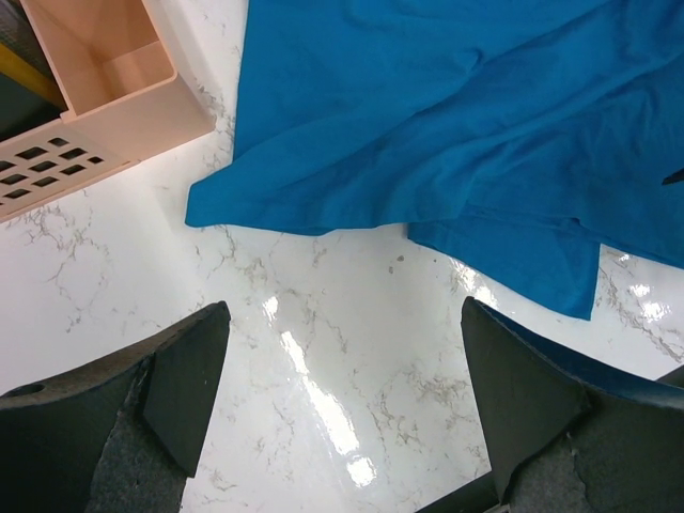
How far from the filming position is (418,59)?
1.050ft

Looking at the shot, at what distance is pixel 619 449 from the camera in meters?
0.06

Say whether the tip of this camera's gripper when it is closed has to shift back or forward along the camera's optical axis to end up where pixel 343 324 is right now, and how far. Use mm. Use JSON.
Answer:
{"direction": "forward", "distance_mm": 177}

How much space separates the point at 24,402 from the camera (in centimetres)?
6.3

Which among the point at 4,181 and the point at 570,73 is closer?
the point at 4,181

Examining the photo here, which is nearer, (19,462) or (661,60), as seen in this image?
(19,462)

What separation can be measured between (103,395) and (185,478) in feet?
0.16

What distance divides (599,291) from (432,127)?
0.624 feet

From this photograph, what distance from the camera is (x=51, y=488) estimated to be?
0.06m

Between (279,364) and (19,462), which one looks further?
(279,364)

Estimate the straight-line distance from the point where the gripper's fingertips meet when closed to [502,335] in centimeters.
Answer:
5.8

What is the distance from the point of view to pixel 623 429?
0.06 metres

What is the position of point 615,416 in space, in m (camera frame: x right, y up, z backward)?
(0.041, -0.024, -0.063)

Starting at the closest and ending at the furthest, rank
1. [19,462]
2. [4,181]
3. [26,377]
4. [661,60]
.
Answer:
[19,462], [4,181], [26,377], [661,60]

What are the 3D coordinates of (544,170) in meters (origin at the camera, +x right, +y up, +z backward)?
(0.157, 0.070, -0.332)

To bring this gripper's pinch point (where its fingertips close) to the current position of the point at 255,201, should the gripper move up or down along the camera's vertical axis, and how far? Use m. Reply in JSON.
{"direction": "up", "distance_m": 0.061}

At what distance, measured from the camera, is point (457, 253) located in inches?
12.97

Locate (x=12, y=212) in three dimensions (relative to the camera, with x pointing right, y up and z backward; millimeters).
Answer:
(-248, 34, -306)

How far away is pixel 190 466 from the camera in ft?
0.37

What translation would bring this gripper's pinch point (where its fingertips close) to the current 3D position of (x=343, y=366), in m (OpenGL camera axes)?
(-0.002, -0.065, -0.176)

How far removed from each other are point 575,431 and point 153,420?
0.279ft

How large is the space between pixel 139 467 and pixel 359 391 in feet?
0.83

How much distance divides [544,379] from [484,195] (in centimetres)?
26.0

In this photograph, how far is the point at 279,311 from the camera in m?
0.32

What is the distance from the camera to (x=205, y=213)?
0.30 metres

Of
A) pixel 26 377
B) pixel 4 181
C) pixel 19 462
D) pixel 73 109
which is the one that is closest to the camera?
pixel 19 462

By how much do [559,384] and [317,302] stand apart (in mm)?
254
